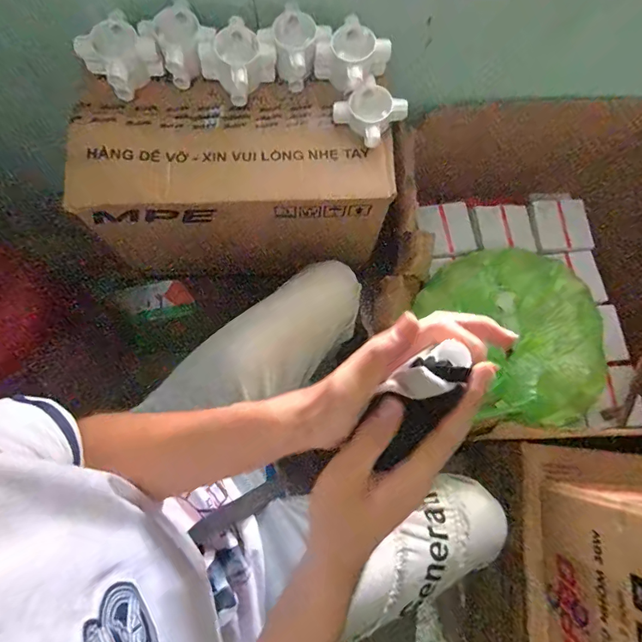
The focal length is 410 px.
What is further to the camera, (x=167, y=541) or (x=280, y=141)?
(x=280, y=141)

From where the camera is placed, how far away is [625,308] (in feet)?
2.740

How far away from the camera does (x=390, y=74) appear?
2.361 ft

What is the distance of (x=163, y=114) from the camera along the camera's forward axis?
61.7 centimetres

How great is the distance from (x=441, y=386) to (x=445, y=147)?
2.427 feet

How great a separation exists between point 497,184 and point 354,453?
32.26 inches

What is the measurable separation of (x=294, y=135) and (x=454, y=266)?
0.418 meters

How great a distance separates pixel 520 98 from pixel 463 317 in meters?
0.680

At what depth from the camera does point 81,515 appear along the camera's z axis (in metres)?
0.268

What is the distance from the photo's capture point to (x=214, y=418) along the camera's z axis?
13.18 inches

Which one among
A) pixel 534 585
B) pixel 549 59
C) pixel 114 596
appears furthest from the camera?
pixel 549 59

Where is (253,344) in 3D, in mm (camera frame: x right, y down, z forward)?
(-94, 33, 571)

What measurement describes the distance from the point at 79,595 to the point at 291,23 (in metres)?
0.726

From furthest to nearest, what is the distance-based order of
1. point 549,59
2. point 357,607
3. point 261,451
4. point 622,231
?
point 622,231 → point 549,59 → point 357,607 → point 261,451

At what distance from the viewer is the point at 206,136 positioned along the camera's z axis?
612 mm

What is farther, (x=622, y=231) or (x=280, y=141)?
(x=622, y=231)

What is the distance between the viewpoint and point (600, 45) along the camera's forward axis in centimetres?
69.5

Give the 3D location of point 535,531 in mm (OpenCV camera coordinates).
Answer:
(333, 326, 632)

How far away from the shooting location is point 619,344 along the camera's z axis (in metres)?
0.832

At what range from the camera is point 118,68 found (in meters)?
0.587

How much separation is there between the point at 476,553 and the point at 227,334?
454mm

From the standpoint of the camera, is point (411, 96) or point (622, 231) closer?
point (411, 96)

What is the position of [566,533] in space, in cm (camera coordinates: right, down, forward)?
(34.8, 30.1, 57.8)
